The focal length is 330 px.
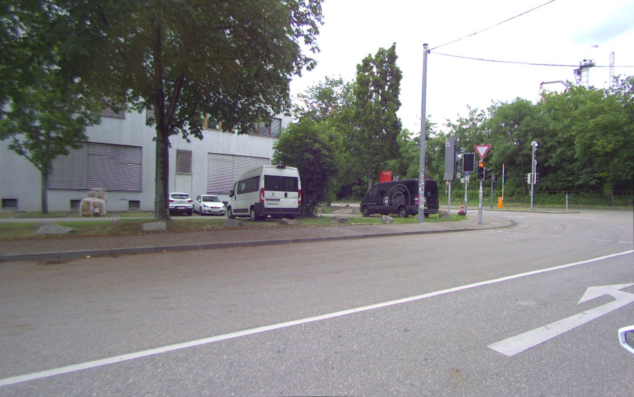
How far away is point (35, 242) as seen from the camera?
841cm

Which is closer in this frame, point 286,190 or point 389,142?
point 286,190

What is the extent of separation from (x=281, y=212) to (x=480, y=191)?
3903 centimetres

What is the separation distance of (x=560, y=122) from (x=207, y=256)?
40.0 m

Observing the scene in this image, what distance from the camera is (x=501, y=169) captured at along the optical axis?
4729 centimetres

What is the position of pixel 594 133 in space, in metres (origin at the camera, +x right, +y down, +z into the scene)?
(26.24, -6.17, 31.00)

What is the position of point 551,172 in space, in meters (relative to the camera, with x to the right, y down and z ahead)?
(27.03, -3.21, 37.85)

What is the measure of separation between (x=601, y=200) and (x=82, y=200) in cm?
4544

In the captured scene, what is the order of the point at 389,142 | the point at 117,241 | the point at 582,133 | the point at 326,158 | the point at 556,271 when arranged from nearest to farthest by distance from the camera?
the point at 556,271 → the point at 117,241 → the point at 326,158 → the point at 389,142 → the point at 582,133

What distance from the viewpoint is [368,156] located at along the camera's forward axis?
2739 centimetres

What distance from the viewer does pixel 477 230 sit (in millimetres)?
14027

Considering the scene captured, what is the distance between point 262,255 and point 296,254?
864mm

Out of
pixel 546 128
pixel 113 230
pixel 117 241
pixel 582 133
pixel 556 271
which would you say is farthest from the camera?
pixel 546 128

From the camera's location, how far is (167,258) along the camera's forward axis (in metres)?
7.54

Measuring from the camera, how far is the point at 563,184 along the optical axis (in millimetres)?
37402

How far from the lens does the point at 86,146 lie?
23886 millimetres

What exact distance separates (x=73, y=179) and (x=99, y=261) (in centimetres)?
2110

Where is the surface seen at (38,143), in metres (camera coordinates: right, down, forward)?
(-15.73, -3.09, 18.18)

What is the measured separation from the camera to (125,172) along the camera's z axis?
25.2 meters

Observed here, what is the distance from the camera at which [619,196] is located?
106ft

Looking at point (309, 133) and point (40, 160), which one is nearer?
point (309, 133)

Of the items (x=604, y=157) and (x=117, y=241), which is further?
(x=604, y=157)

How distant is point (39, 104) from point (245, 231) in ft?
51.1
